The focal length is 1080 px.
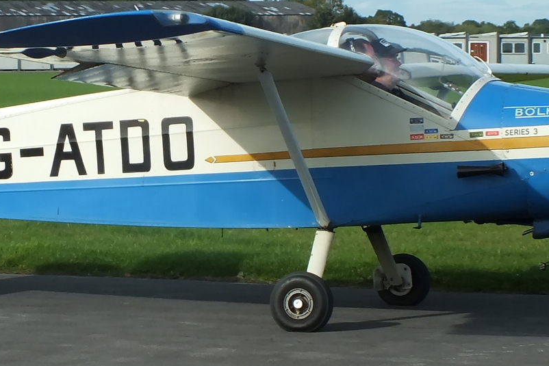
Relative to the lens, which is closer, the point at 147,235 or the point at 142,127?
the point at 142,127

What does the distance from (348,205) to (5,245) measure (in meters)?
5.05

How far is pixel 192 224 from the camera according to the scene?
29.6ft

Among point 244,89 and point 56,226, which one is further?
point 56,226

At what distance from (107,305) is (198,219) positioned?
118 cm

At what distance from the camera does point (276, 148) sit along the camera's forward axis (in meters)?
8.81

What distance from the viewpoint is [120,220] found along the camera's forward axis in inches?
362

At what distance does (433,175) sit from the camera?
8463 mm

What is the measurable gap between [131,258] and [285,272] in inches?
68.3

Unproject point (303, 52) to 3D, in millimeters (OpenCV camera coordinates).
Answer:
(209, -943, 7813)

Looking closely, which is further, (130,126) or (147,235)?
(147,235)

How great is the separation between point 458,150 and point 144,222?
267 cm

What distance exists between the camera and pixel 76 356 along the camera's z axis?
738 cm

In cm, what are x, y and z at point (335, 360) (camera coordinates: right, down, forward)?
(41, 119, 741)

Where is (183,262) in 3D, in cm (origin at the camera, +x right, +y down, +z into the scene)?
(-94, 82, 1121)

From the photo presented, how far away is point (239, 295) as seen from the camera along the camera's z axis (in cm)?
994

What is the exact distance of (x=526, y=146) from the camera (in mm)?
8285

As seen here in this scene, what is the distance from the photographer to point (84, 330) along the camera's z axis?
8290 millimetres

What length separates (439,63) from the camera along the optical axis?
28.4 feet

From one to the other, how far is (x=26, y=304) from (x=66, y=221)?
0.81 meters

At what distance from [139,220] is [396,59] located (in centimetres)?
252
